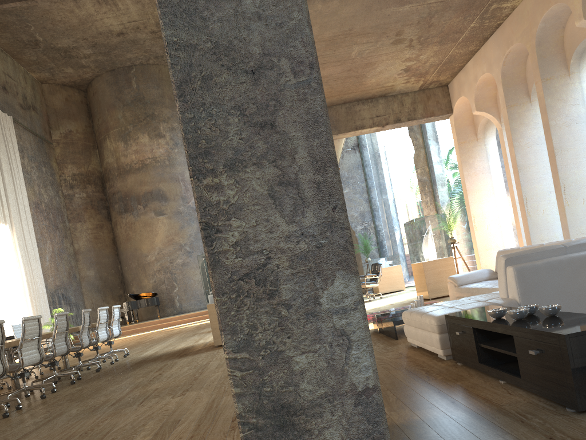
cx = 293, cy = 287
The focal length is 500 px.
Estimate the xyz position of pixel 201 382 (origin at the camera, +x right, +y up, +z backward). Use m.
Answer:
(-0.93, -0.96, -5.08)

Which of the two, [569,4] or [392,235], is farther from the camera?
[392,235]

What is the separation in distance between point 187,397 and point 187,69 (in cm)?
340

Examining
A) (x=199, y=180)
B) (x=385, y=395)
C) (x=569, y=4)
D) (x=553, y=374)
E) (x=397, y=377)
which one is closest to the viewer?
(x=199, y=180)

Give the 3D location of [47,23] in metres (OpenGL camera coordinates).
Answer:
(-8.78, 9.48, -18.02)

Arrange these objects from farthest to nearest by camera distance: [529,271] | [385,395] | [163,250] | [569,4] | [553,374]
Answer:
[163,250], [569,4], [529,271], [385,395], [553,374]

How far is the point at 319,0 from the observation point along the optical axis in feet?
18.4

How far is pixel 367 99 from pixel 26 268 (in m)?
13.5

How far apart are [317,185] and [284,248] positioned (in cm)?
21

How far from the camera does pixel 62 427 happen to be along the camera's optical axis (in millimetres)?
4189

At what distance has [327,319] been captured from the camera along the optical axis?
152cm

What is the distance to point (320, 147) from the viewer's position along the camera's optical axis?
152cm

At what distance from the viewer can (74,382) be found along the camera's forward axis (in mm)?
7027

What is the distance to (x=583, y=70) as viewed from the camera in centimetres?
3117

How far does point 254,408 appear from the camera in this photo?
59.6 inches

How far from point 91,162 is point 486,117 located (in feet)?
64.4

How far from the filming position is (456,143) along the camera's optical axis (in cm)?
945

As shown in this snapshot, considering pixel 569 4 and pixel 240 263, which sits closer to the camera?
pixel 240 263

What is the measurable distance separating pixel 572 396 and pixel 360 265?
13.8 metres

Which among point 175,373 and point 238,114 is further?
point 175,373

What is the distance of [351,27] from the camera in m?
6.38

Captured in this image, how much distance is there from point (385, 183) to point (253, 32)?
93.0ft

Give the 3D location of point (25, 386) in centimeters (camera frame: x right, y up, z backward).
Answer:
(-334, -123, -628)
